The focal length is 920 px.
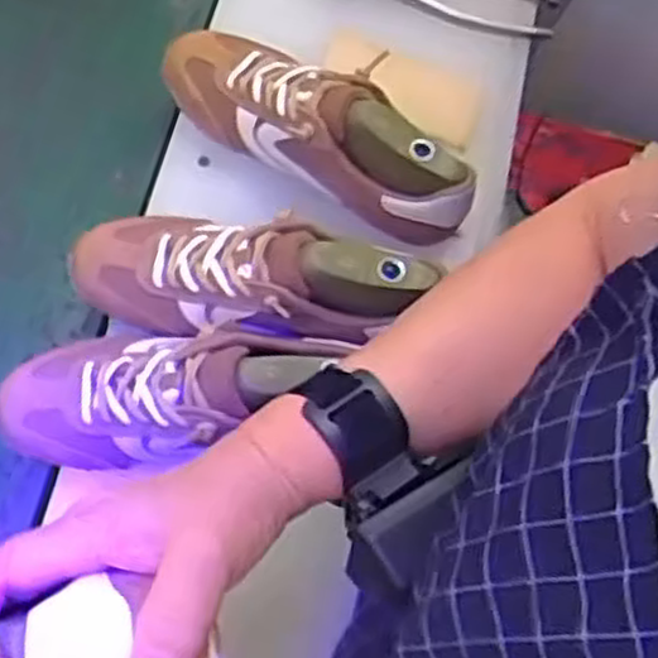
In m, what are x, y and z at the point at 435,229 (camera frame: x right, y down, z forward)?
(0.068, -0.069, 0.642)

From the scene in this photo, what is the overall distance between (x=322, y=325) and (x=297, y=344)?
0.064 ft

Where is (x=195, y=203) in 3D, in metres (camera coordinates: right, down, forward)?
(-0.103, -0.096, 0.690)

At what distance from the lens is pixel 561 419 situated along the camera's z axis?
297 mm

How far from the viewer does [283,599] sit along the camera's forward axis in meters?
0.650

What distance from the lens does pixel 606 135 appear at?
1041 millimetres

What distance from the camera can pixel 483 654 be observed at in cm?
30.0

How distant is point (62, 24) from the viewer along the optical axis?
0.746 meters

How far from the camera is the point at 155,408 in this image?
540mm

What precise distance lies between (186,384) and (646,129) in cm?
68.6

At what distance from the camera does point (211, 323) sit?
1.912 feet

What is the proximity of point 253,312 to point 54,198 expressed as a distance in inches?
9.49

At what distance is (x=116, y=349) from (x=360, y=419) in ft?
0.769

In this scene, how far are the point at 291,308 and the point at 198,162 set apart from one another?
17.8cm

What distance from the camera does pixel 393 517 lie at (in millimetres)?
396

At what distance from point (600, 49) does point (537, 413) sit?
2.470 feet

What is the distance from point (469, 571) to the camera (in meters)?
0.309

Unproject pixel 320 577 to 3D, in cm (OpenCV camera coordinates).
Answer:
(-1.1, 16.7, 65.2)
